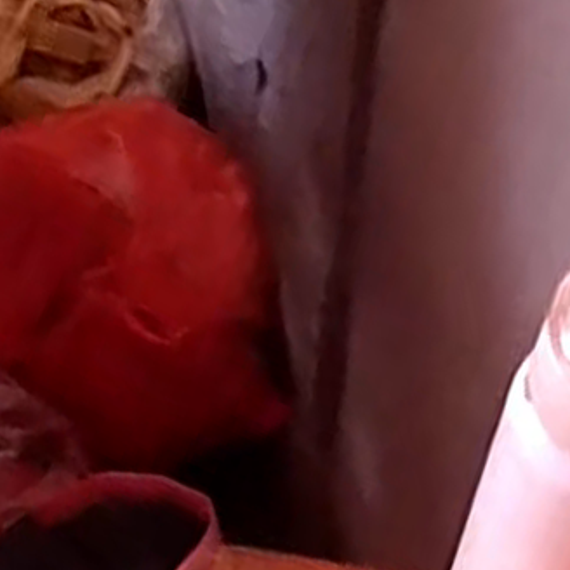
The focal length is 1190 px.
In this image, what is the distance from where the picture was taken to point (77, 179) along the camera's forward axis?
35.61 inches

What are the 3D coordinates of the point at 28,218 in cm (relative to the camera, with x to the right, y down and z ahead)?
(-19.6, -5.1, 90.7)

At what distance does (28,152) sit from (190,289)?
0.535 ft

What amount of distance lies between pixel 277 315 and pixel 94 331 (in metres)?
0.143

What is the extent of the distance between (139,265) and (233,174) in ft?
0.337

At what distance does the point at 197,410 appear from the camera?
894 millimetres

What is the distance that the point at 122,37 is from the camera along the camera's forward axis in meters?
1.076

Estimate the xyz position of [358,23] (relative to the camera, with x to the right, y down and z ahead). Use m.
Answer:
(0.035, -0.127, 0.603)

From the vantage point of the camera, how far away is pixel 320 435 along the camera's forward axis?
32.32 inches

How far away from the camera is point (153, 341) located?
87.4cm

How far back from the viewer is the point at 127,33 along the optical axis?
1.080 metres

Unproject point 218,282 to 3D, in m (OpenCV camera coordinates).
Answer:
(-0.048, -0.002, 0.857)

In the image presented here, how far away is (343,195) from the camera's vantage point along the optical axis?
0.681 meters

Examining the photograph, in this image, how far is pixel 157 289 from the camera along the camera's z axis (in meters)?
0.858

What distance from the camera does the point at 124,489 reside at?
2.317ft
